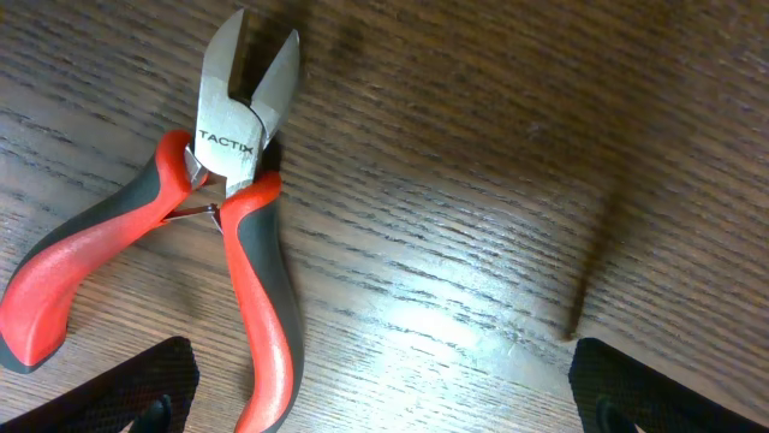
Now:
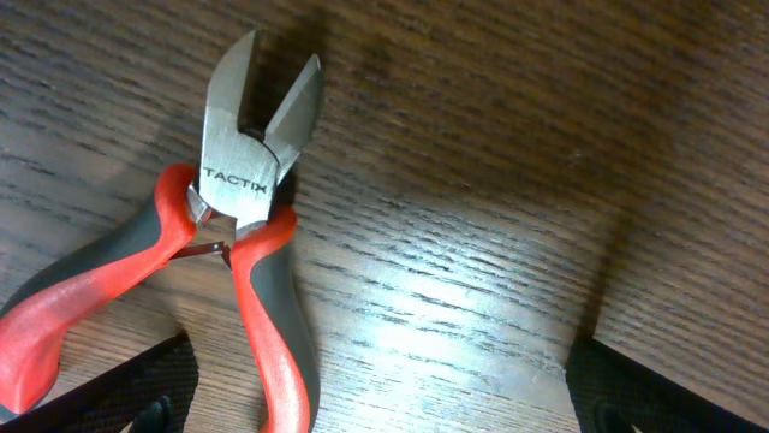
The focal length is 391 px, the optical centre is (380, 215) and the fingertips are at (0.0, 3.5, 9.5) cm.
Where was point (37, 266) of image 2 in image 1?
[51, 229]
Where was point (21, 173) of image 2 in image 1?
[43, 141]
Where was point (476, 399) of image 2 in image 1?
[455, 373]
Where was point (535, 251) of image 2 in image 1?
[502, 221]
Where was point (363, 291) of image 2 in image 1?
[344, 258]
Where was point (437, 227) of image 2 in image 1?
[411, 196]
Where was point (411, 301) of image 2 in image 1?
[389, 269]
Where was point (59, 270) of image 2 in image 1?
[70, 226]
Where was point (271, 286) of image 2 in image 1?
[257, 243]
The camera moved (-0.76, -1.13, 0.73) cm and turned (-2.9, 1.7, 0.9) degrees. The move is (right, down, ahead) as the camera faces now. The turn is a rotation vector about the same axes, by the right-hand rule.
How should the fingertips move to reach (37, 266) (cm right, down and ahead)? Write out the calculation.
Match in image 1: (51, 229)
Lens distortion: small
Corrected for the turn = (51, 229) rotated by (2.9, -1.7, -0.9) degrees = (31, 215)
Disparity in y = 215 - 266 = -51 px
Pixels from centre = 215 - 215 = 0 px
Depth = (focal length · move down - pixels from centre · move ahead) / disparity = (391 · (-1.13) - 0 · 0.73) / (-51) = (-441.83 - 0) / (-51) = -441.83 / (-51) = 8.7 cm
Right of the camera = (x - centre x) · depth / focal length = (37 - 380) · 8.7 / 391 = -7.6 cm
Down from the camera = (y - centre y) · depth / focal length = (266 - 215) · 8.7 / 391 = 1.1 cm
From the fingertips = (right, down, depth) - fingertips = (-7.6, 1.1, 8.7) - (0.0, 3.5, 9.5) = (-7.6, -2.4, -0.8) cm
Would closing now pinch that exact spot? no
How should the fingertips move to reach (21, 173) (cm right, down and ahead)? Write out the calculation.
Match in image 1: (43, 141)
Lens distortion: small
Corrected for the turn = (43, 141) rotated by (2.9, -1.7, -0.9) degrees = (17, 124)
Disparity in y = 124 - 173 = -49 px
Pixels from centre = 124 - 215 = -91 px
Depth = (focal length · move down - pixels from centre · move ahead) / disparity = (391 · (-1.13) - (-91) · 0.73) / (-49) = (-441.83 - (-66.43)) / (-49) = -375.4 / (-49) = 7.7 cm
Right of the camera = (x - centre x) · depth / focal length = (21 - 380) · 7.7 / 391 = -7.1 cm
Down from the camera = (y - centre y) · depth / focal length = (173 - 215) · 7.7 / 391 = -0.8 cm
From the fingertips = (right, down, depth) - fingertips = (-7.1, -0.8, 7.7) - (0.0, 3.5, 9.5) = (-7.1, -4.3, -1.8) cm
Would closing now pinch that exact spot? no
